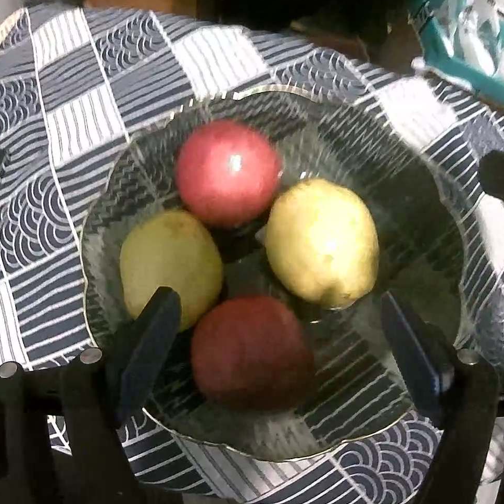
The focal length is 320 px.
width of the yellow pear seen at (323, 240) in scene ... 7.1 cm.
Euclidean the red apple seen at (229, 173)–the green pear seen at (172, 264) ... 6.1 cm.
